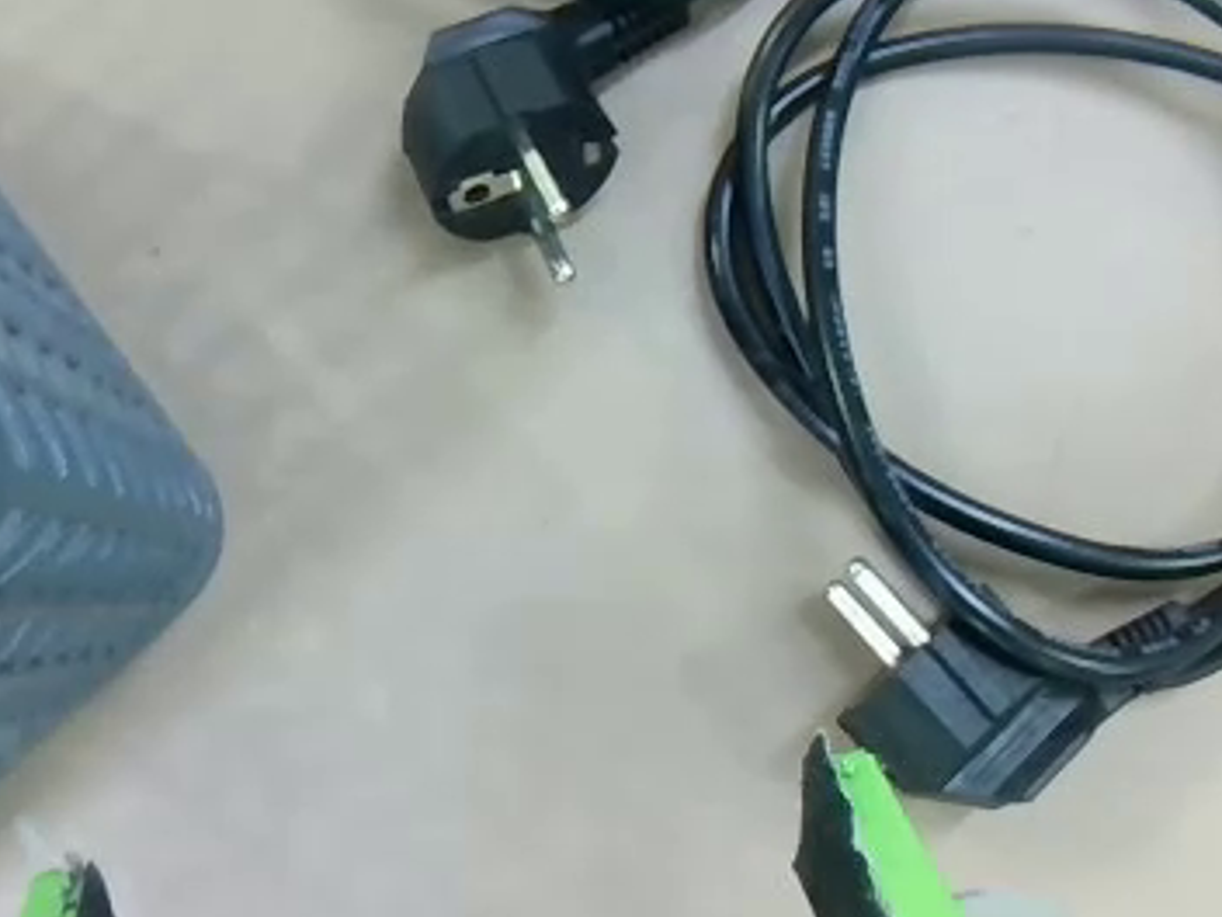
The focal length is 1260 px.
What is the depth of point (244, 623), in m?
0.247
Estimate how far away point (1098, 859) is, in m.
0.229
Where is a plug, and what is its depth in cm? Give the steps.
Location: (508, 126)
Endpoints: (424, 57), (614, 141)
Span in the image = √((614 − 424)² + (141 − 57)²) = 208 px
True span ≈ 3.9 cm
Depth = focal length × true span ÷ span in the image = 1260 × 3.9 ÷ 208 = 23.6 cm
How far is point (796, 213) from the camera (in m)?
0.243
